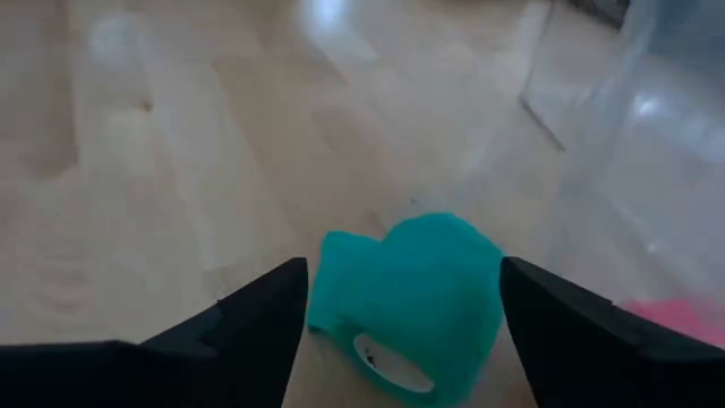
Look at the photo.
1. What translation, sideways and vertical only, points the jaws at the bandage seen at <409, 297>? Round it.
Right 0.00 meters; down 0.02 meters
